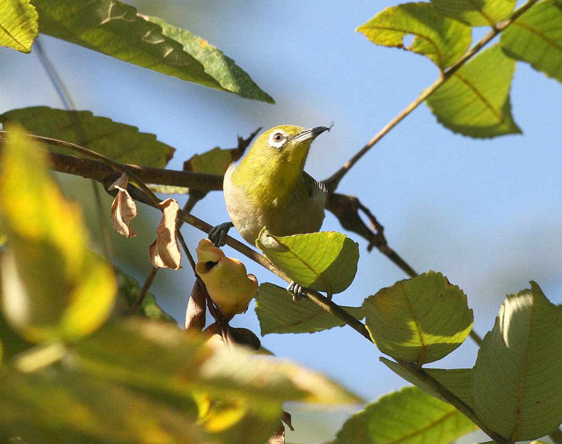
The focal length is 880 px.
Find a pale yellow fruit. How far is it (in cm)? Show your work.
Position in the image: (225, 279)
Edges: (199, 242), (245, 310)
Apparent size = √((245 − 199)² + (310 − 242)²) = 82 px
True size ≈ 2.9 cm
Distance from the camera = focal length × true size / apparent size = 880 × 2.9 / 82 = 31.1 cm
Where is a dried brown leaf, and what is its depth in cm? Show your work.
Position in the image: (166, 238)
Edges: (165, 267), (170, 197)
Apparent size = √((170 − 165)² + (267 − 197)²) = 70 px
True size ≈ 2.5 cm
Distance from the camera = focal length × true size / apparent size = 880 × 2.5 / 70 = 31.4 cm
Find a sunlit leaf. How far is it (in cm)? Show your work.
Position in the image: (198, 367)
Edges: (77, 345), (356, 396)
Apparent size = √((356 − 77)² + (396 − 345)²) = 284 px
True size ≈ 6.6 cm
Distance from the camera = focal length × true size / apparent size = 880 × 6.6 / 284 = 20.5 cm
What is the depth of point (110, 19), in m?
0.352
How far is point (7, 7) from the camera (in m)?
0.315
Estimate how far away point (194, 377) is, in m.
0.205
